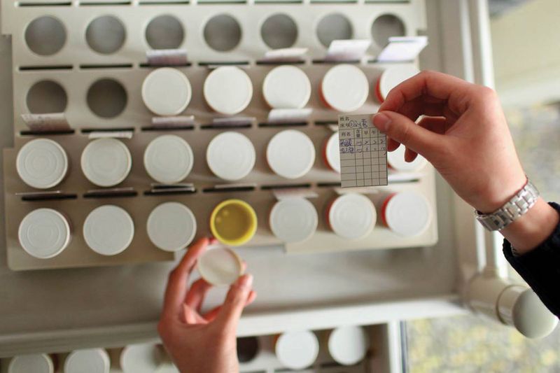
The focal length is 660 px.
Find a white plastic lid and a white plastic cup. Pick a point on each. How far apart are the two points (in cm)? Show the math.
White plastic lid: at (42, 163), depth ≈ 66.0 cm
White plastic cup: at (44, 233), depth ≈ 65.9 cm
Difference in the image plane ≈ 7.0 cm
Depth difference = 66.0 − 65.9 = 0.1 cm
Total distance = √(difference in the image plane² + depth difference²) = √(7.0² + 0.1²) = 7.0 cm
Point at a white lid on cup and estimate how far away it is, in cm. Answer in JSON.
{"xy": [108, 229], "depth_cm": 66.8}
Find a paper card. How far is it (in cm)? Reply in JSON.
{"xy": [361, 152], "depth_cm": 52.4}
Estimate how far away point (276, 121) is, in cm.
69.7
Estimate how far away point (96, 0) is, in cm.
68.7
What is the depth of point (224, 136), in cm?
68.0
